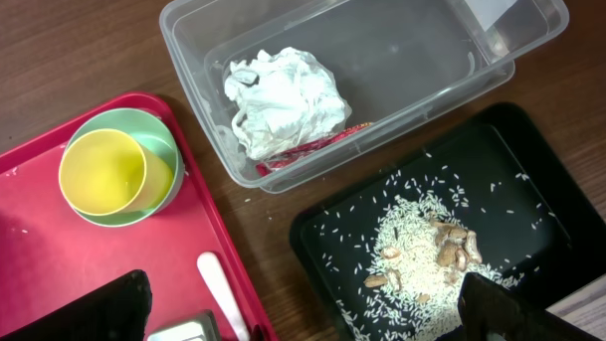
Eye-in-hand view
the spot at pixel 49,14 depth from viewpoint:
0.41m
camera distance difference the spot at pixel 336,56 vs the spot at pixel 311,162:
0.11m
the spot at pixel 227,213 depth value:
0.35m
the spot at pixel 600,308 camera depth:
0.32m
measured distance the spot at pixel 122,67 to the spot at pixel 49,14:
0.13m
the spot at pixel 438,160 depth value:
0.35m
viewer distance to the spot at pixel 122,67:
0.39m
